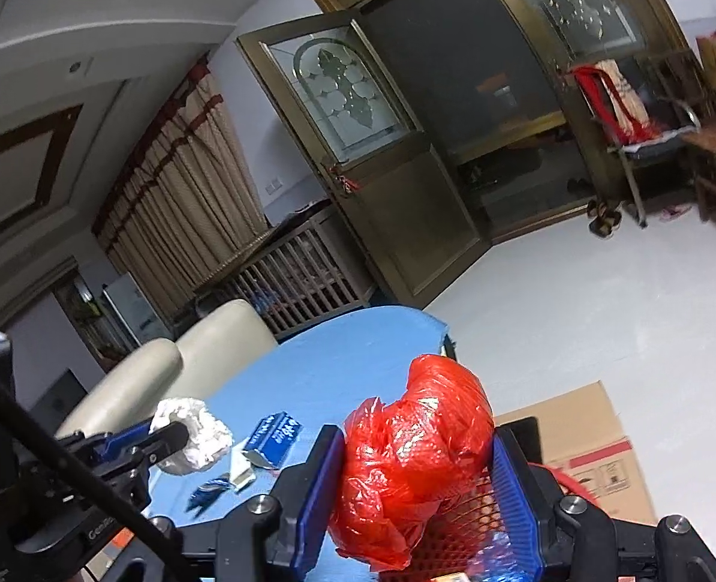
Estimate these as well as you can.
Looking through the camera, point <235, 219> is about 3.15 m away.
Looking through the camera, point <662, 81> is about 1.39 m away.
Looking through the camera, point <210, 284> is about 2.71 m away.
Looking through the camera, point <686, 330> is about 0.88 m away.
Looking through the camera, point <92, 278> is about 3.66 m away.
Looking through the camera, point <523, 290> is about 1.74 m away.
